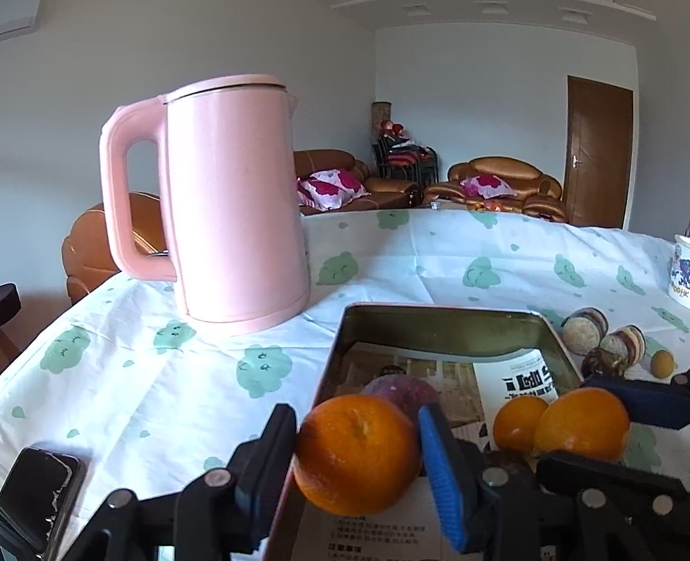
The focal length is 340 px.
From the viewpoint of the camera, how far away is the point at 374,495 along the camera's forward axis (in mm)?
92

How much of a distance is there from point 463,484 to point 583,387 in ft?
0.245

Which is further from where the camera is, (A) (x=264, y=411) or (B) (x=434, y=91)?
(B) (x=434, y=91)

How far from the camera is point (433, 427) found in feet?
0.315

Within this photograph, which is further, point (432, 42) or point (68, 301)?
point (432, 42)

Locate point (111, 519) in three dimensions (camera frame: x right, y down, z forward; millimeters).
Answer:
(-55, 51, 49)

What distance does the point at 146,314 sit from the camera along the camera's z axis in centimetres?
33.0

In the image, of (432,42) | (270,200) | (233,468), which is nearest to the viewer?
(233,468)

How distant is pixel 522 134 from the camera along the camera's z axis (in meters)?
3.553

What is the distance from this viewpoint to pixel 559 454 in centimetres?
8.5

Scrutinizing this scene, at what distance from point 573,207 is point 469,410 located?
443.0 centimetres

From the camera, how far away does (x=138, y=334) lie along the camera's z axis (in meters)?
0.300

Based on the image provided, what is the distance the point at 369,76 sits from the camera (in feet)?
13.586

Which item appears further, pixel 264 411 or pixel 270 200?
pixel 270 200

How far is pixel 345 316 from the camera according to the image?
0.235m

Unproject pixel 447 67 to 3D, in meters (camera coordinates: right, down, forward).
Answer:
(1.289, -2.847, 3.716)

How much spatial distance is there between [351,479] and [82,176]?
2428 mm

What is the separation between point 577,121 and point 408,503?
15.067 feet

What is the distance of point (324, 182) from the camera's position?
2.854 metres

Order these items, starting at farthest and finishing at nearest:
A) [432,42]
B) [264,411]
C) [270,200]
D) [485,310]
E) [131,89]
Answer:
[432,42] > [131,89] > [270,200] > [485,310] > [264,411]

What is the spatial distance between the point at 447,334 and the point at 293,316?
15.1 cm

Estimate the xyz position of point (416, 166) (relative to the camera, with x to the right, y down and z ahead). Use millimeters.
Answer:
(840, -1396, 3902)

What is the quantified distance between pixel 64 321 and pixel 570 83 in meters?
4.782
